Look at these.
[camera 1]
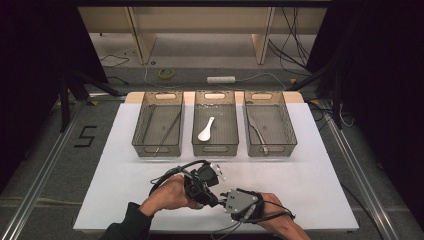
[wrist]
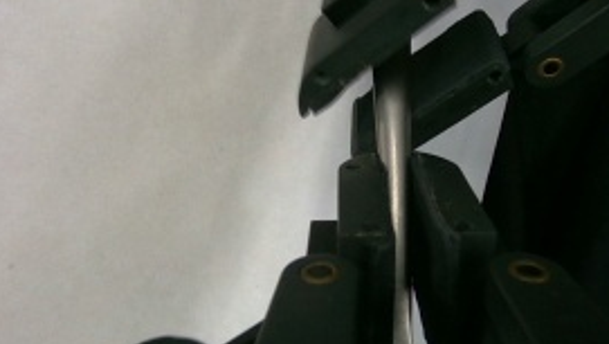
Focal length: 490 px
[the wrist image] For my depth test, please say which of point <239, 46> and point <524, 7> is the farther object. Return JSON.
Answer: {"result": "point <239, 46>"}
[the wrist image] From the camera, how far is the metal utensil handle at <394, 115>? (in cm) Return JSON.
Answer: {"result_cm": 10}
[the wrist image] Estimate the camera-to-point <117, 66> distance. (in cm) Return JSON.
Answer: {"result_cm": 17}
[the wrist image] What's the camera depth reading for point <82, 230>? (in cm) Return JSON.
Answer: {"result_cm": 16}
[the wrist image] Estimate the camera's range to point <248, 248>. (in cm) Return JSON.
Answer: {"result_cm": 17}
